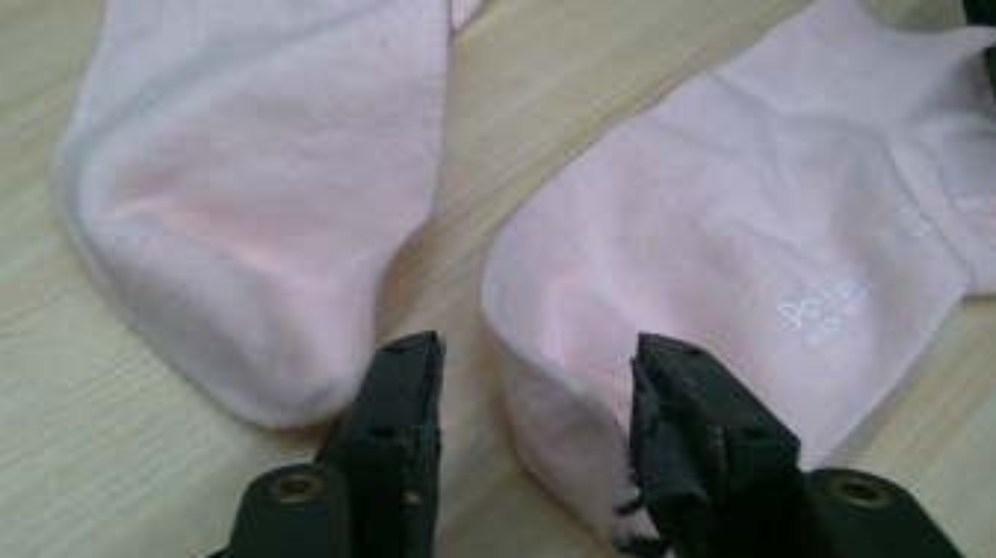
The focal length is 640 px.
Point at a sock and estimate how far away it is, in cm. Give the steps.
Location: (778, 222)
Opposite edges: (666, 99), (866, 413)
Size in pixels = sqrt((866 - 666)^2 + (413 - 99)^2) = 372 px
True size ≈ 8.7 cm
Distance from the camera = focal length * true size / size in pixels = 640 * 8.7 / 372 = 15.0 cm
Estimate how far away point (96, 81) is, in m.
0.139
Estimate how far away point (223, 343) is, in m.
0.120
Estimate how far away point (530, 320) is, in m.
0.113
